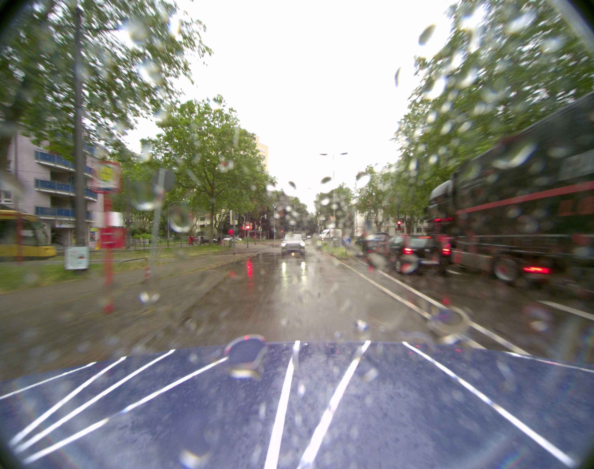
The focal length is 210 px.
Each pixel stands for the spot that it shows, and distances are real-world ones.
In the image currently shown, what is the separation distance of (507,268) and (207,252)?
19308 millimetres

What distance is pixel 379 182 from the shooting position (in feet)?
166

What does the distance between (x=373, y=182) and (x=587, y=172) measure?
159 ft

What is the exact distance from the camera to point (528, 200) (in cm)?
504

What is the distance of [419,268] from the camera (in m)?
6.89

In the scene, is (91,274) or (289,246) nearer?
(91,274)

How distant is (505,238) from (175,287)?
32.9 ft

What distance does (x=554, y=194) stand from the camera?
14.5 feet

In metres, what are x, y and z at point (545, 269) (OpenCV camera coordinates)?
(5.82, 0.77, 4.90)

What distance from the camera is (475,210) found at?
701 cm

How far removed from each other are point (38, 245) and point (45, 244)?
100 centimetres

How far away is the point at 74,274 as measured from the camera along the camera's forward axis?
25.9 feet

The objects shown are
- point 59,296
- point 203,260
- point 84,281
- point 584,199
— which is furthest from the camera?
point 203,260

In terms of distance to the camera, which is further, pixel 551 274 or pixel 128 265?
pixel 128 265

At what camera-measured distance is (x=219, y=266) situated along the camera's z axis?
11.2 m

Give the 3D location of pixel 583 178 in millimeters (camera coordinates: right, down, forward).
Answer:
(5338, -1092, 3899)

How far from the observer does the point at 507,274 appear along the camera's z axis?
599 centimetres

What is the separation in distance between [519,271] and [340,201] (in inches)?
2594

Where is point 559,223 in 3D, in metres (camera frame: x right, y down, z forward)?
(5.65, -0.29, 4.51)

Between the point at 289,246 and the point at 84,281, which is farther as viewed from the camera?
the point at 289,246

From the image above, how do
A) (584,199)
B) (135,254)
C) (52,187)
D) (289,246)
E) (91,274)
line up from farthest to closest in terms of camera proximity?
(52,187) → (135,254) → (289,246) → (91,274) → (584,199)

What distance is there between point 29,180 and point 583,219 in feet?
115

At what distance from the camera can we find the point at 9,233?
10.8m
